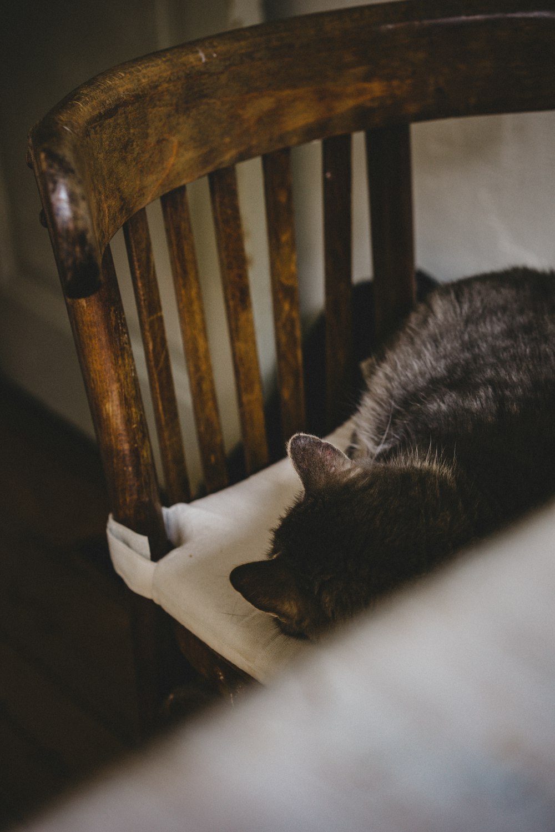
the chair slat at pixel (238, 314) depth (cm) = 86.1
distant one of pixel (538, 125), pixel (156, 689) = pixel (538, 125)
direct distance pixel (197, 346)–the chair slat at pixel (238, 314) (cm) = 5.3
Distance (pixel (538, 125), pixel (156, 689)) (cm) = 67.8
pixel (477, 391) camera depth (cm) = 84.1
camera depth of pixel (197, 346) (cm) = 83.3
